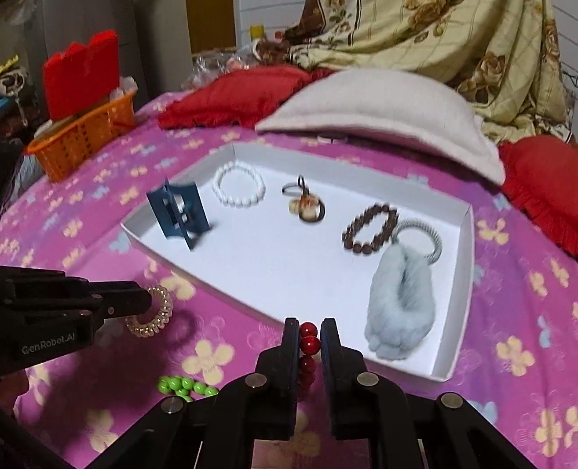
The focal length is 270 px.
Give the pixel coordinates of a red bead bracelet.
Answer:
(309, 344)

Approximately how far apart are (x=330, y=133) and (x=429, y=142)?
0.598 feet

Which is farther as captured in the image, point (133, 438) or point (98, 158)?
point (98, 158)

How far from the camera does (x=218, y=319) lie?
0.212 metres

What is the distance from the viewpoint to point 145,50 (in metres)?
1.339

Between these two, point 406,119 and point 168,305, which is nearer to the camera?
point 168,305

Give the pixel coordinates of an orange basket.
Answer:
(85, 131)

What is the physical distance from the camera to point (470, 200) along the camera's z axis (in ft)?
1.045

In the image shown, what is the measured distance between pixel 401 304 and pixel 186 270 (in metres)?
0.169

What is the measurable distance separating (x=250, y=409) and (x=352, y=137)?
474mm

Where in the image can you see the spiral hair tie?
(155, 311)

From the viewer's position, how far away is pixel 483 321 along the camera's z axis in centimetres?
18.5

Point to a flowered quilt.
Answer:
[433, 4]

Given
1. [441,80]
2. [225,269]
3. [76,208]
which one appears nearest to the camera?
[225,269]

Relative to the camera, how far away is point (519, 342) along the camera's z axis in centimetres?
16.4

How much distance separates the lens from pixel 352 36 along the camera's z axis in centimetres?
77.5

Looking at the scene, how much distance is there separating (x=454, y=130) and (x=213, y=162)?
1.193ft

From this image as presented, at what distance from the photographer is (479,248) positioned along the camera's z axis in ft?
0.826

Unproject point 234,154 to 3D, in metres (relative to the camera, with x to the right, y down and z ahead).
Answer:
(-0.084, -0.124, 0.398)

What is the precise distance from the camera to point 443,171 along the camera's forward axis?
37.6 cm

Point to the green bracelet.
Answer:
[184, 386]

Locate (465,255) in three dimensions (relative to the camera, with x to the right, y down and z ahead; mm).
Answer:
(167, 17, 218)
